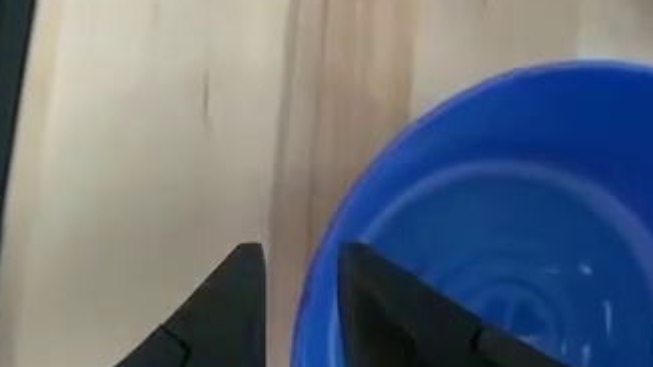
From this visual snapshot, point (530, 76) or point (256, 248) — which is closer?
point (256, 248)

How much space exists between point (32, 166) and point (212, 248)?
0.048 m

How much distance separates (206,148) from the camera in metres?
0.157

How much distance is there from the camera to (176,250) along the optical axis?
154 mm

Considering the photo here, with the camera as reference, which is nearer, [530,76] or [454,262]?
[530,76]

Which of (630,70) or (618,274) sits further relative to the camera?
(618,274)

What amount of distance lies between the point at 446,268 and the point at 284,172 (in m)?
0.045

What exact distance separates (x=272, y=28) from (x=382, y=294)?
96 mm

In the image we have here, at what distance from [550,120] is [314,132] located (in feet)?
0.177

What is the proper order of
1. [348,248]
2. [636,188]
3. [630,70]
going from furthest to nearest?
[636,188] > [630,70] > [348,248]

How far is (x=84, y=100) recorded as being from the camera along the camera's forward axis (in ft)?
0.500

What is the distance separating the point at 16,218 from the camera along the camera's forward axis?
0.148 metres

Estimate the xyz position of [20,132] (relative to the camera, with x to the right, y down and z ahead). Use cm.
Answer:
(-7.4, -1.2, 14.9)

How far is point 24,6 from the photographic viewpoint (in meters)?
0.151

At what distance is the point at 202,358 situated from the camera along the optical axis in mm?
67

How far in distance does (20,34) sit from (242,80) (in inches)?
2.18

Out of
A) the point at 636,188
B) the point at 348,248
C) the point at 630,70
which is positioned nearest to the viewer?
the point at 348,248

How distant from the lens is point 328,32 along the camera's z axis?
0.541 ft

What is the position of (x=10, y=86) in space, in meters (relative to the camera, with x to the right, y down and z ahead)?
(-0.076, -0.023, 0.149)

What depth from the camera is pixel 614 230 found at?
163 millimetres

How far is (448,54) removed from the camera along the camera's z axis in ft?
0.559

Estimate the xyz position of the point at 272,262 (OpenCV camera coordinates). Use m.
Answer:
(-0.014, 0.019, 0.158)
